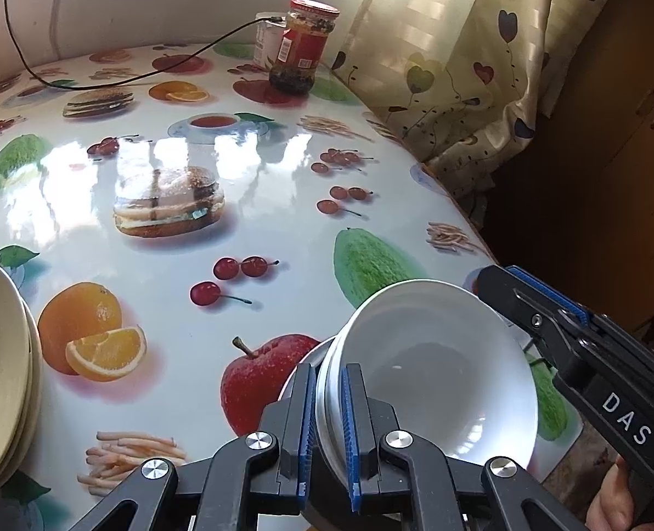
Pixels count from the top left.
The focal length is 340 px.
distance from point column 96, row 192 to point column 251, row 451? (in cm)
26.5 cm
distance from point column 587, row 351 to point column 89, row 272? (in cm)
27.7 cm
distance from point column 394, row 300 to point column 231, row 332? (in cm)
11.1 cm
Point column 89, row 272 and point column 96, row 192: which one is nearer to the camera?
point column 89, row 272
Answer this for the image: point column 231, row 332 closer to the camera than point column 587, row 351? (Y/N)
N
